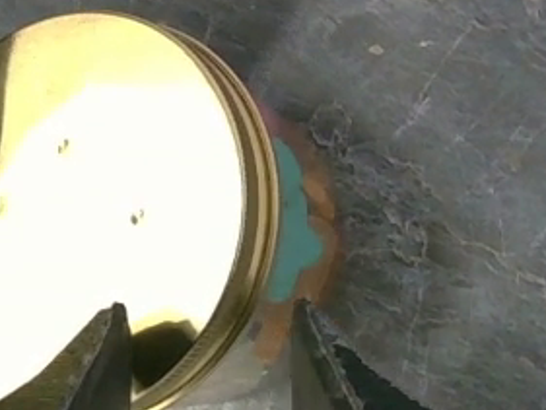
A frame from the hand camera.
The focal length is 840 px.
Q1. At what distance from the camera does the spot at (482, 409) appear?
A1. 19.2cm

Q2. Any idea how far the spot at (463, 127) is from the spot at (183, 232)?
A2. 8.4cm

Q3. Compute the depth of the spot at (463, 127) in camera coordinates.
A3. 20.3cm

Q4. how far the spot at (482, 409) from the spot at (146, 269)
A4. 8.8cm

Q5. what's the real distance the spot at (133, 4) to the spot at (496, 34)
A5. 10.2cm

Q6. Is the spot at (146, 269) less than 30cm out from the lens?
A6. Yes

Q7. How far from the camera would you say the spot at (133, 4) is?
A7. 24.2cm

